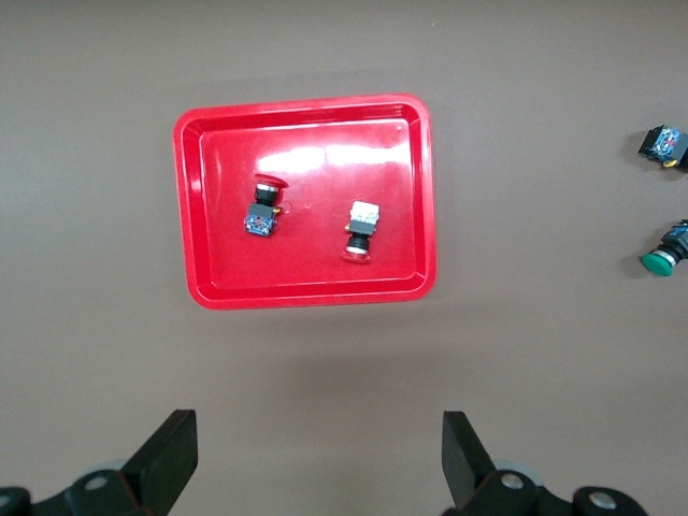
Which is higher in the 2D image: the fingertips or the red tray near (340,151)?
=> the red tray near (340,151)
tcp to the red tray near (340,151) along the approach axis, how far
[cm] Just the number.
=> 41.0
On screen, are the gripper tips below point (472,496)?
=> no
